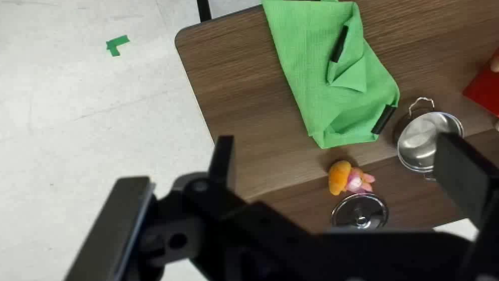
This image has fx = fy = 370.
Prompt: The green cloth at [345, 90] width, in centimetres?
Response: 11.7

